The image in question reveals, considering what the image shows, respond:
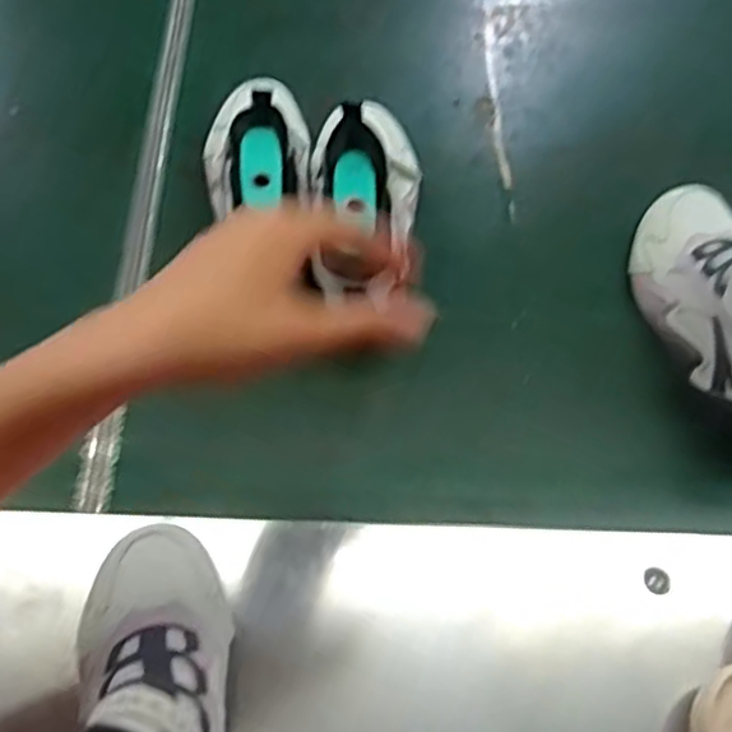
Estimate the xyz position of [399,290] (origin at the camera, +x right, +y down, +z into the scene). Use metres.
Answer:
(0.013, -0.032, 0.342)

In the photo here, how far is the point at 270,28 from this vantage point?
2.643 ft

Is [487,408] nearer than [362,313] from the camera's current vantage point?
No

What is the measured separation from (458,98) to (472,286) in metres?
0.216

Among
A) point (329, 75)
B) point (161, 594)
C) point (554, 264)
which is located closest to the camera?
point (161, 594)

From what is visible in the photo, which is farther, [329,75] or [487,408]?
[329,75]

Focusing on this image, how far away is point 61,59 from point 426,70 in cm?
35.4

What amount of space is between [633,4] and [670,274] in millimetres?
371

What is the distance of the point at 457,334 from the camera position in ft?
2.055

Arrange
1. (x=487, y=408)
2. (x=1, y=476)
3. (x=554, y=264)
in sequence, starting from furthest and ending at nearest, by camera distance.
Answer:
(x=554, y=264)
(x=487, y=408)
(x=1, y=476)

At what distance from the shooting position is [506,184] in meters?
0.708

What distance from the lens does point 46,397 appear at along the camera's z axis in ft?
0.984

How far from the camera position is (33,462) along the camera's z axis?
32.7 centimetres

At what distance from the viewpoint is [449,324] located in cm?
63.1

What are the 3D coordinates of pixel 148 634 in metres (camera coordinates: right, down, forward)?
(-0.118, 0.146, 0.407)

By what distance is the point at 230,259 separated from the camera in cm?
31.9

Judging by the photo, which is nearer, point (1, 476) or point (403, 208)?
point (1, 476)

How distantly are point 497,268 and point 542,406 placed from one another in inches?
4.99

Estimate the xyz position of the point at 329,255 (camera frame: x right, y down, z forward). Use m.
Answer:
(-0.016, -0.045, 0.332)

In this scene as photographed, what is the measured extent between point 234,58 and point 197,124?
8.8 cm

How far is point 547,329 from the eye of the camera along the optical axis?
24.73 inches

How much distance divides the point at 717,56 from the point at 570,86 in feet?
0.487

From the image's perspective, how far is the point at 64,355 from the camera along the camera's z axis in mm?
305
